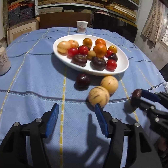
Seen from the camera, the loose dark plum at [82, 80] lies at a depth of 15.5cm.
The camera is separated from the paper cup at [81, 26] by 39.9cm.
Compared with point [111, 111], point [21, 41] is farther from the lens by 15.5cm.
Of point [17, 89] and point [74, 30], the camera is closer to point [17, 89].
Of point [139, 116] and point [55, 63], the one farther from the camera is point [55, 63].
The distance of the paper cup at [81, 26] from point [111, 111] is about 48.6cm.
